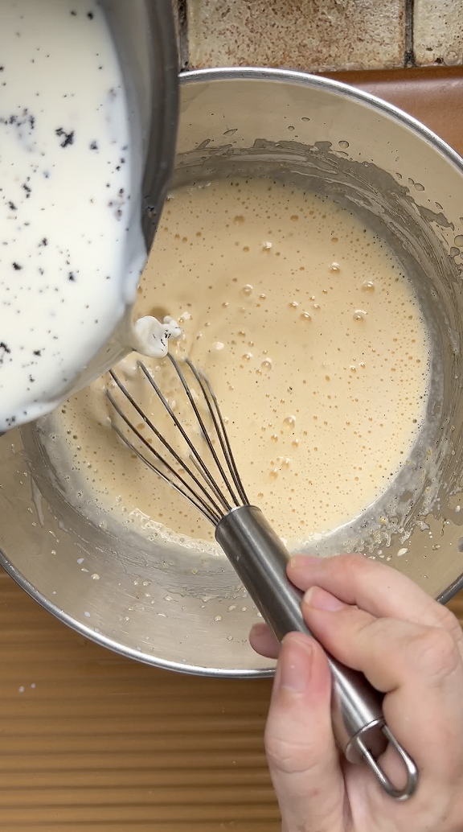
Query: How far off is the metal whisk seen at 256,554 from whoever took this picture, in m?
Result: 0.329 m
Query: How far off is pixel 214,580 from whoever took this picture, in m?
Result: 0.426 m
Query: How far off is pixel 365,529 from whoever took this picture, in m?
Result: 0.434 m
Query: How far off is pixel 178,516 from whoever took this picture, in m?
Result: 0.435 m
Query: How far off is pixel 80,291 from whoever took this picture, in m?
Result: 0.294 m
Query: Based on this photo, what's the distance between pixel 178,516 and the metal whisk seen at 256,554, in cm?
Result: 11.2 cm
